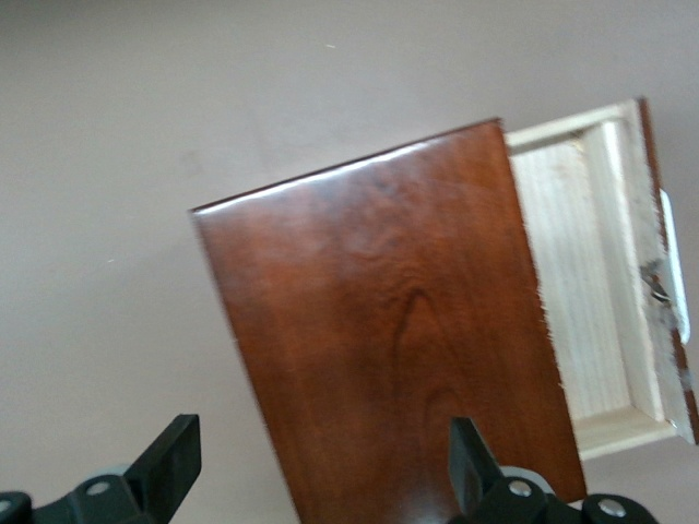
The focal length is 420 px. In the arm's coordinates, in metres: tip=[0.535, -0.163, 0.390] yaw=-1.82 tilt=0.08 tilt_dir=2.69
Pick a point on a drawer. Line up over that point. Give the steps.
Drawer: pixel (578, 295)
Where the gripper would land: (344, 304)
Error right in the image ≈ 0.242 m
Error up in the image ≈ -0.019 m, ignoring height (the point only appears above the landing spot because of the viewpoint)
Image right, in the arm's axes = (cos(yaw), sin(yaw)) = (cos(-1.82), sin(-1.82)) = (-0.247, -0.969)
Image up, in the arm's axes = (-sin(yaw), cos(yaw)) = (0.969, -0.247)
Move = error right * image right + error up * image up = 0.242 * (-0.247, -0.969) + (-0.019) * (0.969, -0.247) = (-0.078, -0.230) m
Goal = tip + move = (0.535, -0.163) + (-0.078, -0.230) = (0.457, -0.393) m
Length of the move = sqrt((-0.078)^2 + (-0.230)^2) = 0.243 m
Lined up to begin with (within 0.02 m)? 0.243 >= 0.02, so no
